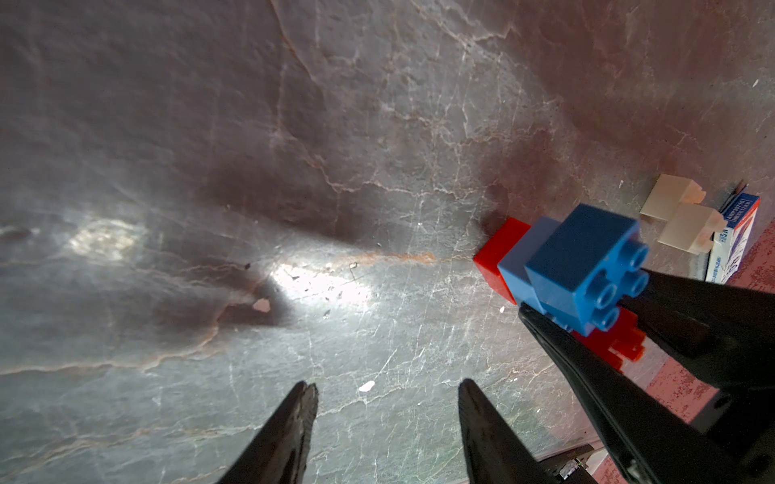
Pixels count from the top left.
How far must I push the gripper forward so the fingertips line up with the square blue brick at pixel [582, 269]? Measure in cm. Just the number.

1.4

gripper cam: up or down to line up with the square blue brick at pixel [582, 269]?

up

Is the square blue brick at pixel [582, 269] on the gripper's right or left side?

right

